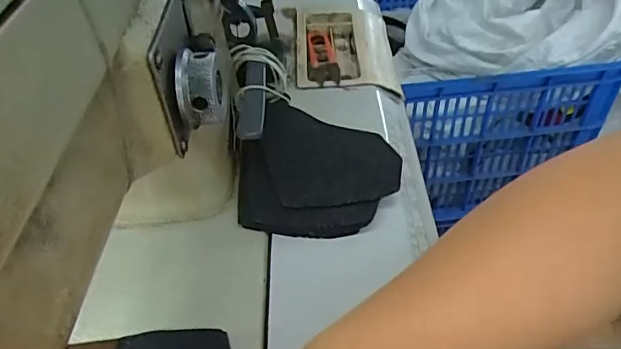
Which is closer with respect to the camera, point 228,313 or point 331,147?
point 228,313

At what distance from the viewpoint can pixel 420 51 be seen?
802 millimetres

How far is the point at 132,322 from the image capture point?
321 millimetres

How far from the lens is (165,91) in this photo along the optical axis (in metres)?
0.230

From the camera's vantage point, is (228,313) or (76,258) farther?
(228,313)

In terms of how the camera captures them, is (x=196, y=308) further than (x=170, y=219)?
No

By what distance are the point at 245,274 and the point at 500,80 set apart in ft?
1.693

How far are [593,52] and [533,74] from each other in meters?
0.089

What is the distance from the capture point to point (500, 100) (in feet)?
2.539

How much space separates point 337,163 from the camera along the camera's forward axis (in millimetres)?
384

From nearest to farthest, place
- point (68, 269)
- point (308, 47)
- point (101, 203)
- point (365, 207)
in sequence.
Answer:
point (68, 269), point (101, 203), point (365, 207), point (308, 47)

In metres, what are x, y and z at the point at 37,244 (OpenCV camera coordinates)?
(-0.086, 0.022, 0.161)

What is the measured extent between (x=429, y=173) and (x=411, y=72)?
0.165m

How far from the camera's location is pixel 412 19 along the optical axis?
32.36 inches

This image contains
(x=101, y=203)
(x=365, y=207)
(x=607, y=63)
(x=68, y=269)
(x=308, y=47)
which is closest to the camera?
(x=68, y=269)

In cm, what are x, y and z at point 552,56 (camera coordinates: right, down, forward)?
(33.9, -16.6, 71.5)

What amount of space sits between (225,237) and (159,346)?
89 millimetres

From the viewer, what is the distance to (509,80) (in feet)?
2.327

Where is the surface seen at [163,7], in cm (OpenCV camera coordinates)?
(-7.0, -8.0, 24.4)

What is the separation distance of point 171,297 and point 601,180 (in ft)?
0.853

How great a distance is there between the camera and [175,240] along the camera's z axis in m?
0.364

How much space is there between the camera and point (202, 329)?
1.013ft

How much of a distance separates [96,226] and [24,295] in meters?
0.046
